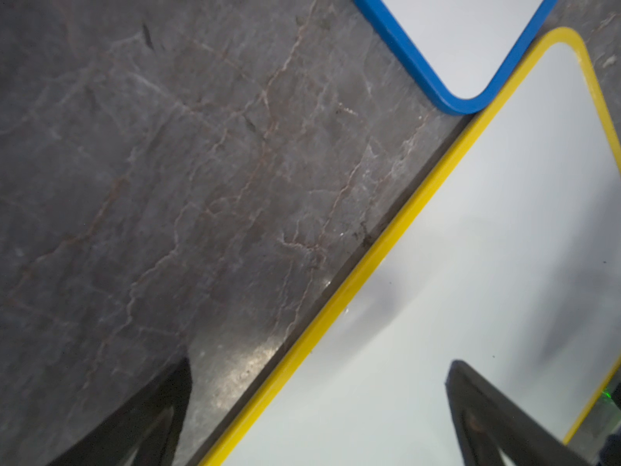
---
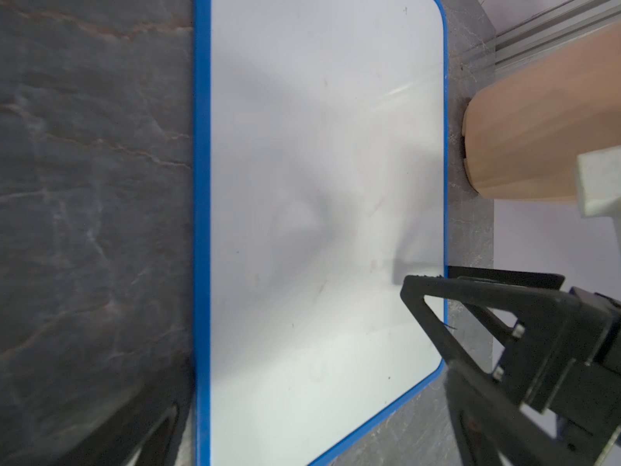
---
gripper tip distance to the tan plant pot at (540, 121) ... 24.5 cm
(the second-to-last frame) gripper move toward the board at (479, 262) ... 8.2 cm to the right, 1.8 cm up, 4.4 cm forward
